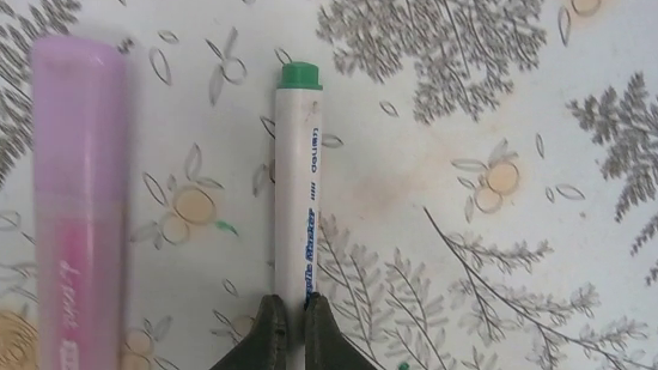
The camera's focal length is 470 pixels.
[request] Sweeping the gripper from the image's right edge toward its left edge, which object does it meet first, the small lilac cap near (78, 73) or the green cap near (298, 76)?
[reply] the green cap
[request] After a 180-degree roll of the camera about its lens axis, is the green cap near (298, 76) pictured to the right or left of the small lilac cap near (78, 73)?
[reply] left
